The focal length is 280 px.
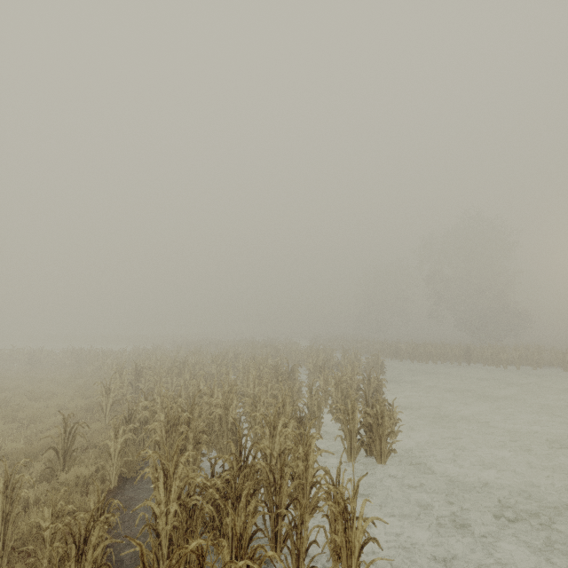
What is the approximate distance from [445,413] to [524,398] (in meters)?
6.00

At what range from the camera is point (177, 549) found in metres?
2.56

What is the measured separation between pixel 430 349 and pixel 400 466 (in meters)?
21.1

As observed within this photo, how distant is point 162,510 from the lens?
3775 millimetres

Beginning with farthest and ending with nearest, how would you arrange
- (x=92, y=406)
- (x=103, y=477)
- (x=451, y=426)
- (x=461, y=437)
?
(x=92, y=406) > (x=451, y=426) > (x=461, y=437) > (x=103, y=477)

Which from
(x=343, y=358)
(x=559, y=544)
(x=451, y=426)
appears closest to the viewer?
(x=559, y=544)

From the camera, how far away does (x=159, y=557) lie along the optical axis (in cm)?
419

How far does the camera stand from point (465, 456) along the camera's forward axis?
8.52 m

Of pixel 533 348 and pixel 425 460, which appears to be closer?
pixel 425 460

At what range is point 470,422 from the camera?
1134 centimetres

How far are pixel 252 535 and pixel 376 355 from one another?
16716 mm

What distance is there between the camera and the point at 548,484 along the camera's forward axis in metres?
7.13

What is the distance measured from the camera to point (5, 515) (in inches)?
176

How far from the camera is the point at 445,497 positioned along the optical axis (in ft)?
21.4

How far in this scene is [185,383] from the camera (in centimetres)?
1184

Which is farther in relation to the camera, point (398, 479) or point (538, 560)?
point (398, 479)

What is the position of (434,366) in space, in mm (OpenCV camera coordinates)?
(13068, 7209, 24672)

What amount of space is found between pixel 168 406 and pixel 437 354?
2576cm

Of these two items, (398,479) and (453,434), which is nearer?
(398,479)

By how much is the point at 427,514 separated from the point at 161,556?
5211 millimetres

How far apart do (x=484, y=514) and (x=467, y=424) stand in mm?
6024
